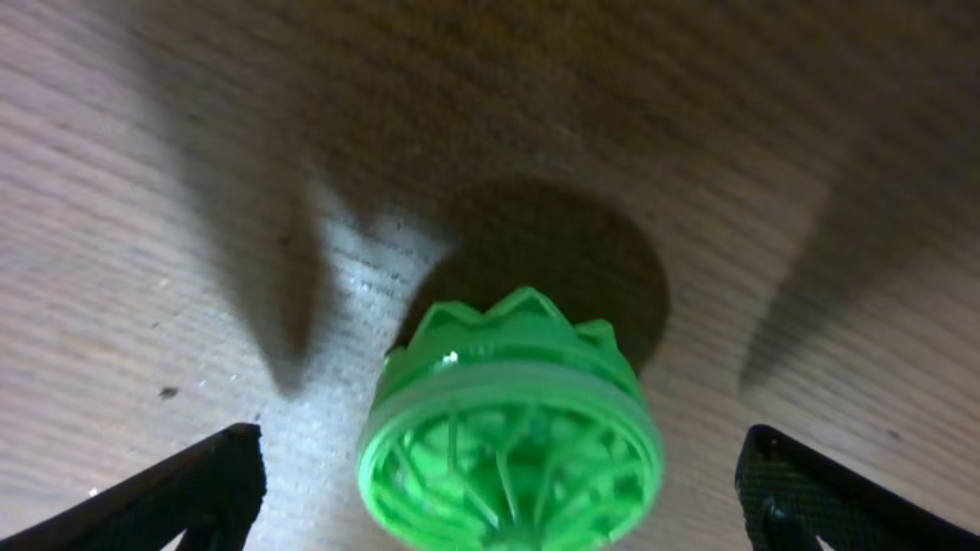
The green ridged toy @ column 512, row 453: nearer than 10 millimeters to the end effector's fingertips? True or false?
false

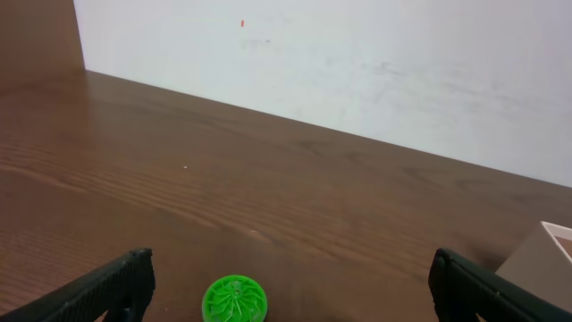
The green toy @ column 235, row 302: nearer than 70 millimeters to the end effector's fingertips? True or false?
false

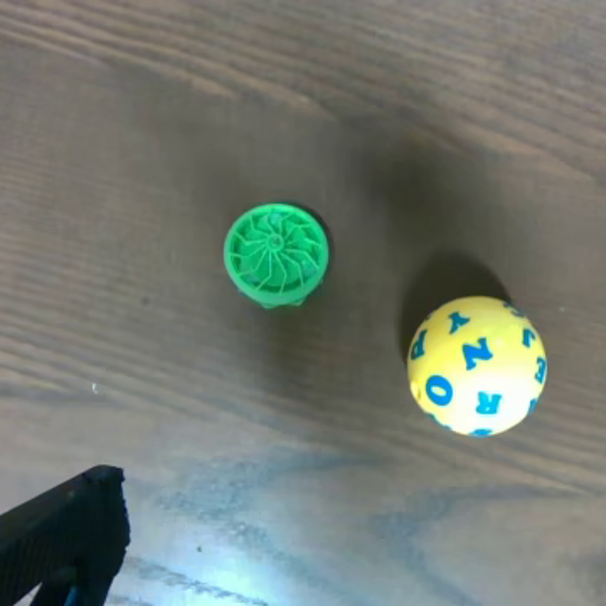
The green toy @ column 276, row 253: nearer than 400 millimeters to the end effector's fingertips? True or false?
true

